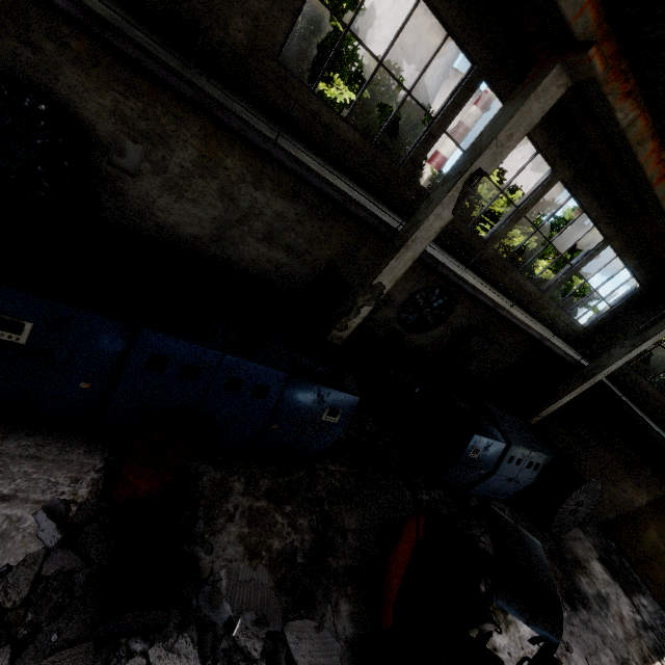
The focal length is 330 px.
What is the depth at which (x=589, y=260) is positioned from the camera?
12258 mm

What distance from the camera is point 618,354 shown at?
11.5m

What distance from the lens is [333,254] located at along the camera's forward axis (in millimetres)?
9898

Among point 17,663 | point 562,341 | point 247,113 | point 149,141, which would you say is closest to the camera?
point 17,663

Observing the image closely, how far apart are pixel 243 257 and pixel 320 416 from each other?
563 centimetres

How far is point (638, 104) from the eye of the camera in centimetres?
584

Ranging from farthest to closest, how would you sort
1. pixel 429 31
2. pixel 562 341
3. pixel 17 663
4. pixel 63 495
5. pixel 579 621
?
pixel 429 31 > pixel 562 341 > pixel 579 621 > pixel 63 495 > pixel 17 663

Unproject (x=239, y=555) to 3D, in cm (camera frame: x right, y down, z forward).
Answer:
(-128, 307, 459)

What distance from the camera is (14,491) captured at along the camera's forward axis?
3674 mm

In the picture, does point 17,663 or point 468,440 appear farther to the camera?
point 468,440

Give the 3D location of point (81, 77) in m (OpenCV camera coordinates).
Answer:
(-4.78, -4.86, 6.33)

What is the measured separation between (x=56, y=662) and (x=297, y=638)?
2623 mm

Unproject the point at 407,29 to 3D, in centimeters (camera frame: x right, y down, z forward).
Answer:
(1349, -5423, 5953)

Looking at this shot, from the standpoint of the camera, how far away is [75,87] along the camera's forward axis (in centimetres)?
641

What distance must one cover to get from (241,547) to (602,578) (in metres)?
12.0

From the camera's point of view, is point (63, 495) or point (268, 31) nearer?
point (63, 495)

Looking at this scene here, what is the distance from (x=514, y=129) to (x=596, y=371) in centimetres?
1009

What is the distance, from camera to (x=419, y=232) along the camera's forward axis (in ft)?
21.6

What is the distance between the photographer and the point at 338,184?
641cm

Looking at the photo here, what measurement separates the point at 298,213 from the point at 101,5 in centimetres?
503

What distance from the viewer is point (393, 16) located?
59.2m

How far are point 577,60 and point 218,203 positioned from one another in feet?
24.2
